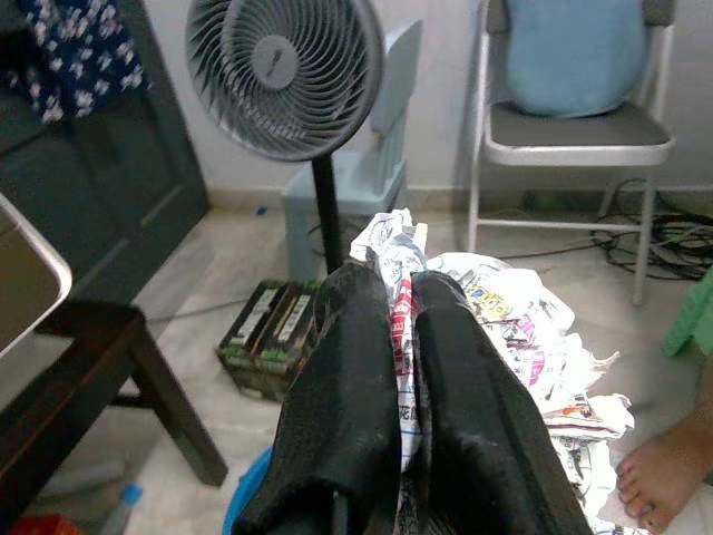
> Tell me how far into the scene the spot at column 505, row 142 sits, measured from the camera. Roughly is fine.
about 95 cm
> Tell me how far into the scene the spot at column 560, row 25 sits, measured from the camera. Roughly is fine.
about 97 cm
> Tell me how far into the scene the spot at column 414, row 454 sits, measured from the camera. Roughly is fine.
about 7 cm
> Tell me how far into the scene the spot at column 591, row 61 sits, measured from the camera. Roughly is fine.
about 97 cm
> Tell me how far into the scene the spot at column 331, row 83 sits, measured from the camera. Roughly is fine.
about 56 cm
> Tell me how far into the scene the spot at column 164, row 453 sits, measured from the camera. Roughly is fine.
about 89 cm
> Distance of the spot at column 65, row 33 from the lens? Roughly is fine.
about 92 cm
